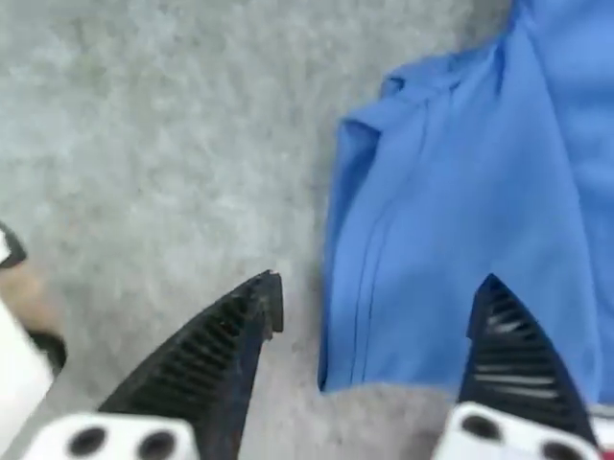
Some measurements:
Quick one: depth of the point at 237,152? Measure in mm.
132 mm from the camera.
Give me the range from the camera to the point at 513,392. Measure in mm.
About 80 mm.
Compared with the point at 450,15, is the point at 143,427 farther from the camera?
no
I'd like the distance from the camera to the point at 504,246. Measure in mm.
136 mm, roughly.
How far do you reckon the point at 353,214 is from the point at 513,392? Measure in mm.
approx 70 mm
